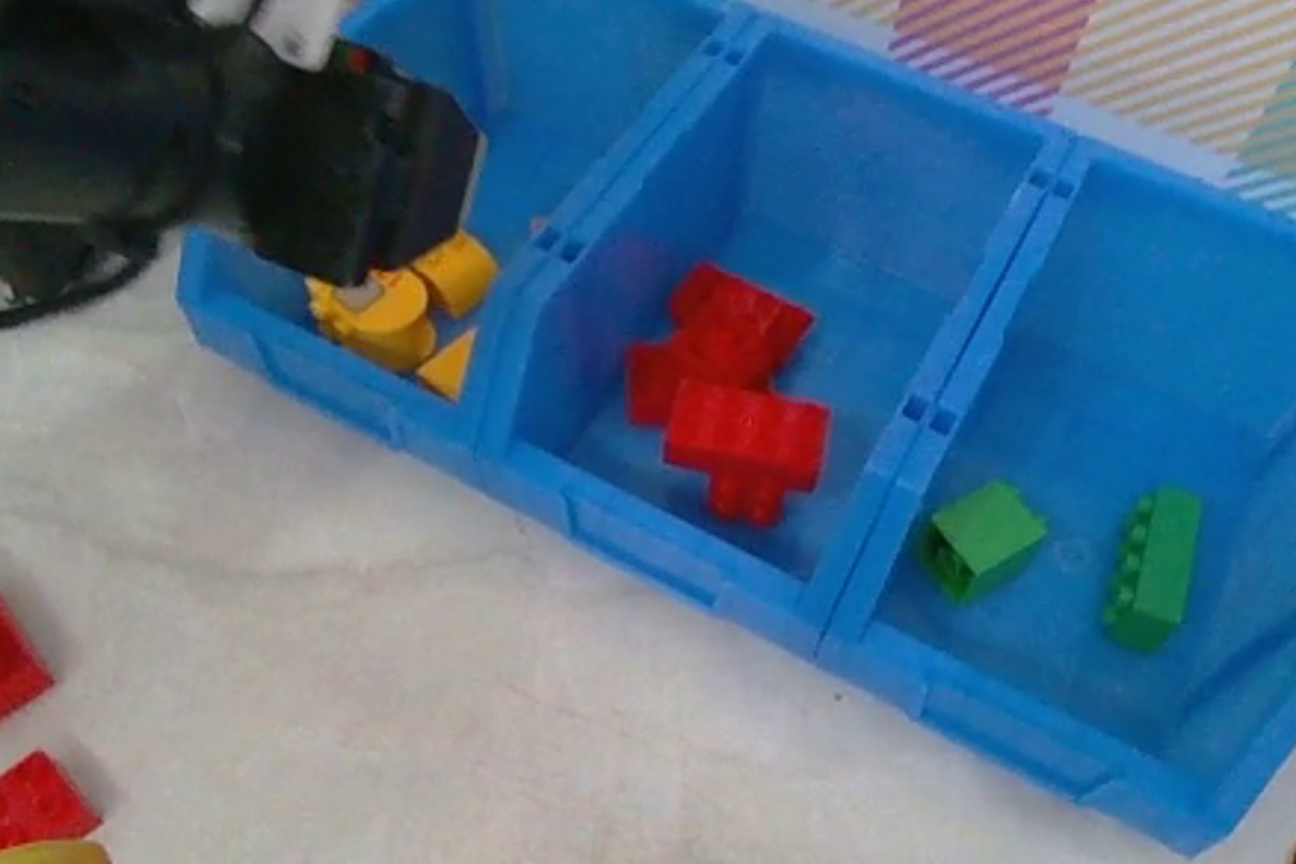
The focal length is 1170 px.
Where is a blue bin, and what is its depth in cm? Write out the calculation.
Position in the image: (1217, 350)
Edges: (1029, 775), (1280, 216)
Apparent size = √((1280 − 1029)² + (775 − 216)²) = 613 px
Real size ≈ 24.8 cm
Depth = focal length × real size ÷ apparent size = 1170 × 24.8 ÷ 613 = 47.3 cm
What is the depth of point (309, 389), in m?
0.50
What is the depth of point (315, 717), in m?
0.45
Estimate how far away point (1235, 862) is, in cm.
44.1
